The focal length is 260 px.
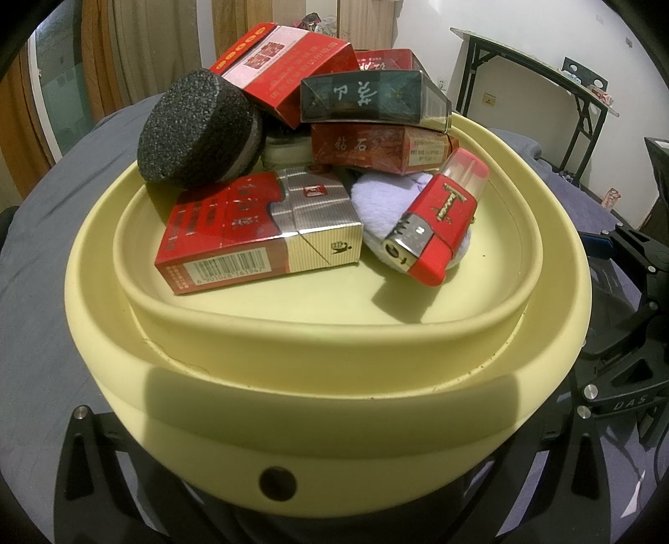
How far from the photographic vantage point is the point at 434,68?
4.449 feet

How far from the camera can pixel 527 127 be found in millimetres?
1271

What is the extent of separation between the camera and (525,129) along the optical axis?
1293 millimetres

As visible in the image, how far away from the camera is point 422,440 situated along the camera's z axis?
0.052m

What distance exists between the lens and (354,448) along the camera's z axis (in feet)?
0.168
